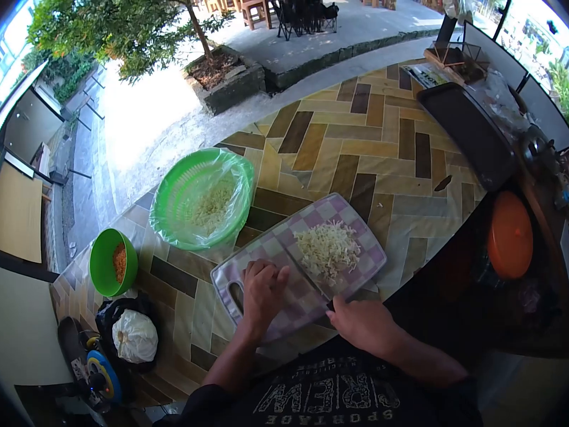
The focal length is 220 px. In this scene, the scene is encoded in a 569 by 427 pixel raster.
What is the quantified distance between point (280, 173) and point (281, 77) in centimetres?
211.0

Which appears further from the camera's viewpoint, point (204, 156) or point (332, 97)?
point (332, 97)

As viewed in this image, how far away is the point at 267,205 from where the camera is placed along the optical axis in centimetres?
52.8

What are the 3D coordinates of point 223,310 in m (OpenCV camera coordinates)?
(-0.136, 0.217, 0.443)

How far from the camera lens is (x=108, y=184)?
2.60 metres

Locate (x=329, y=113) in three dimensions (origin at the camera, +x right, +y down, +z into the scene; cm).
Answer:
(13.6, -30.2, 60.3)

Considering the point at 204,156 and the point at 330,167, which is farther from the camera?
the point at 330,167

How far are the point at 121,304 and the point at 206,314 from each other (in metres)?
0.26

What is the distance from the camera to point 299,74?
2.14 m

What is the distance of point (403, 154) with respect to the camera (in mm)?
533

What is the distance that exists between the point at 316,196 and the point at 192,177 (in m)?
0.31

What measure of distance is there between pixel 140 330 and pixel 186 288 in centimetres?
16.7

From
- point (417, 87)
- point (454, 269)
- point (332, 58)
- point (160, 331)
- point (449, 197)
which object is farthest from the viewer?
point (332, 58)

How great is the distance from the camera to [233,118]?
2004 millimetres

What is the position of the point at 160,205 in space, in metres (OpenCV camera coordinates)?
(-0.277, -0.015, 0.433)

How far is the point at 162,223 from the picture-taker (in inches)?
16.04

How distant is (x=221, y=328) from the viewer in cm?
43.1

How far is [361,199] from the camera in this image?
50.3 centimetres

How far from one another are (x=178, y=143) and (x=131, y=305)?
2014mm

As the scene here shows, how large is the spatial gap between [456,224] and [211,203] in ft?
2.12

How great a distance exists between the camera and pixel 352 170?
21.00 inches

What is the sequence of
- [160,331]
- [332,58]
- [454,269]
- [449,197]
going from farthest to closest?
1. [332,58]
2. [454,269]
3. [449,197]
4. [160,331]

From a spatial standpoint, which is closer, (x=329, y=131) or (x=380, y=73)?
(x=329, y=131)
